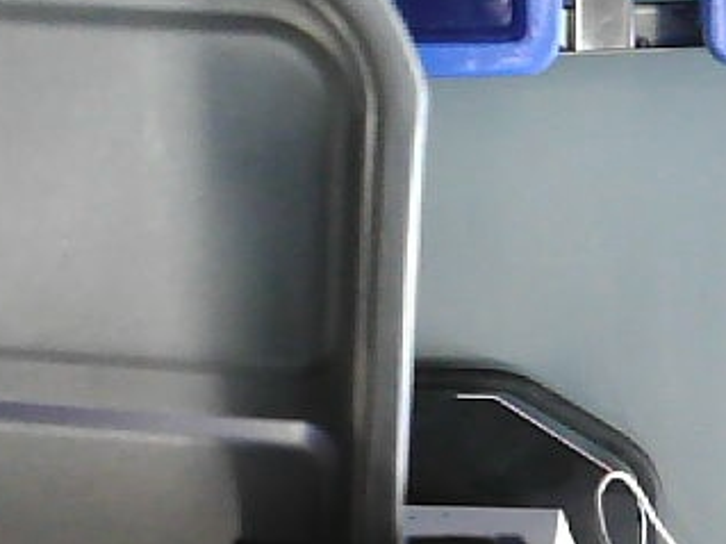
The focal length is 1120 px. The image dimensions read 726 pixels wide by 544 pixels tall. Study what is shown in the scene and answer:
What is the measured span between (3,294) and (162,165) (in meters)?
0.025

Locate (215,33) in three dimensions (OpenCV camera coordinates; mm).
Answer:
(-16, -26, 125)

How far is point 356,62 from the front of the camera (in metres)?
0.122

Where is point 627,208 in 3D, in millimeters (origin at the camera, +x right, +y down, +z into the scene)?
(227, -55, 966)

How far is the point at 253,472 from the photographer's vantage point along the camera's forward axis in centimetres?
13.6

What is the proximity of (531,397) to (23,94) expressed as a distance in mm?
1064

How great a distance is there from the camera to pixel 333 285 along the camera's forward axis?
0.131 m

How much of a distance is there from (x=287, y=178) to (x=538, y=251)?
0.907 m

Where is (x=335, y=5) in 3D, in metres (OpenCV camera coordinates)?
(-0.003, -0.028, 0.120)

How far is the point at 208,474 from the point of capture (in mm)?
138

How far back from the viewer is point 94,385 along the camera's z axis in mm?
137

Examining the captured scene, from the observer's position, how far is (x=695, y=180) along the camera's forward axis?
95.3 cm

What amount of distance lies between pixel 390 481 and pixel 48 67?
6.1 centimetres

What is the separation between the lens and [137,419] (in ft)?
0.451

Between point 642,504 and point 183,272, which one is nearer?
point 183,272

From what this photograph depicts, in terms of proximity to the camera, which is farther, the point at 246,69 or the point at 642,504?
the point at 642,504

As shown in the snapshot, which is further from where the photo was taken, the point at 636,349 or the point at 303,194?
the point at 636,349

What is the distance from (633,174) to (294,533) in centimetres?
86.6

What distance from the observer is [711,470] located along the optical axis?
99.7 centimetres

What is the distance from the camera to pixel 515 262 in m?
1.044
